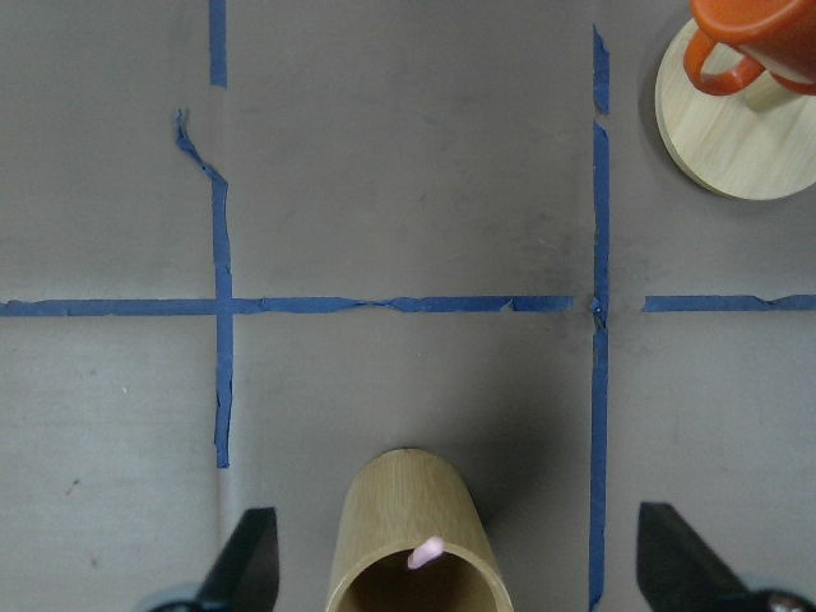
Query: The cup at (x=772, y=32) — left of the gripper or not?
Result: No
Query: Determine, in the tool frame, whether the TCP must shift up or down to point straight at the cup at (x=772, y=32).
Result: Up
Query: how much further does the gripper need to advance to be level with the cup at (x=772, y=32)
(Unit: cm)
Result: 7.7 cm
